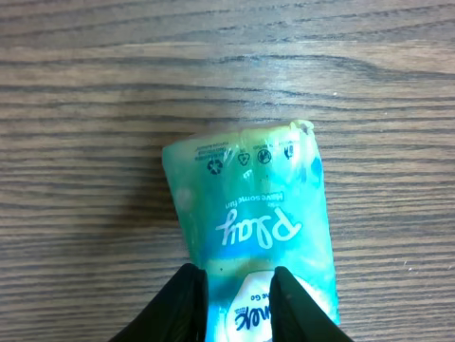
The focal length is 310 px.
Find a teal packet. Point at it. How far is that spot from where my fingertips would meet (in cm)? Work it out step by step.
Where the fingertips would meet: pixel (232, 281), depth ≈ 9.5 cm
Teal packet: pixel (245, 174), depth ≈ 9.3 cm
Ahead = object depth - fingertip depth = 9.3 - 9.5 = -0.2 cm
Right of the fingertips ≈ 0.4 cm
Down from the fingertips ≈ -3.3 cm
Distance = √(ahead² + right² + down²) = √((-0.2)² + 0.4² + (-3.3)²) = 3.3 cm
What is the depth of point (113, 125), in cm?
12.1
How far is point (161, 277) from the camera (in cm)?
12.9
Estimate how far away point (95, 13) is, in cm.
11.6
